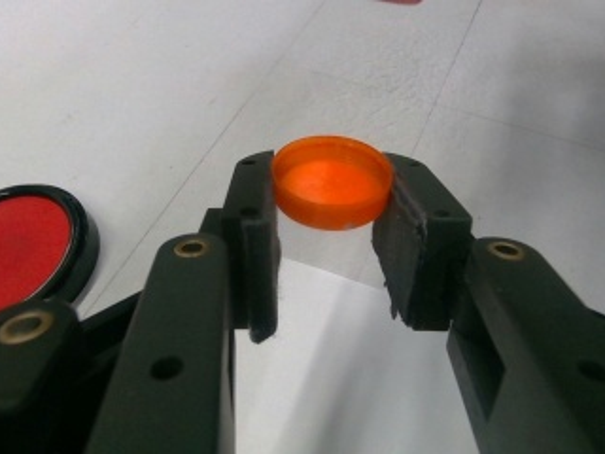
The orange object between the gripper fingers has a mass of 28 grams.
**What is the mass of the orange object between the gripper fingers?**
Its mass is 28 grams.

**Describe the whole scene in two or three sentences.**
Two dark gripper fingers reach in from the bottom of the view and pinch a shallow, round orange object between their tips. Below is a pale surface with thin lines and a plain white area near the bottom. A round red object with a black rim is partly visible at the left, and a bit of something red shows at the top edge.

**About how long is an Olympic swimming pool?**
50 metres

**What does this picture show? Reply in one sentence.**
A dark two-fingered gripper holds a shallow, round orange object above a pale surface, with a round red object with a black rim off to the left.

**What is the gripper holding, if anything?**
A shallow, round orange object

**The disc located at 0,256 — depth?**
Roughly 16.4 cm

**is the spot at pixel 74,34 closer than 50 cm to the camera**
Yes

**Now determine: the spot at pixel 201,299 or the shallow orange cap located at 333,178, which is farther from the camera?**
The shallow orange cap located at 333,178

